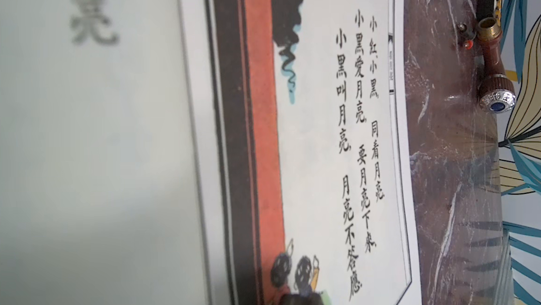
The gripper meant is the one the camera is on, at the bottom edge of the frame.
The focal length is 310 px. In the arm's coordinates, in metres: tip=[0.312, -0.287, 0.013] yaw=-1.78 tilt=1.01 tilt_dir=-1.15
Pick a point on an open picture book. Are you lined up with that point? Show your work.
Open picture book: at (336, 138)
Spot straight below the gripper: (288, 300)
Offset right in the image ≈ 0.030 m
Offset up in the image ≈ 0.047 m
Image right, in the arm's axes = (cos(yaw), sin(yaw)) = (cos(-1.78), sin(-1.78)) = (-0.208, -0.978)
Image up, in the arm's axes = (-sin(yaw), cos(yaw)) = (0.978, -0.208)
Move = offset right × image right + offset up × image up = 0.030 × (-0.208, -0.978) + 0.047 × (0.978, -0.208) = (0.040, -0.039) m
Goal = tip + move = (0.312, -0.287) + (0.040, -0.039) = (0.352, -0.326) m
Distance to move = √(0.040² + (-0.039)²) = 0.056 m
Lined up (within 0.02 m)? 0.056 ≥ 0.02, so no
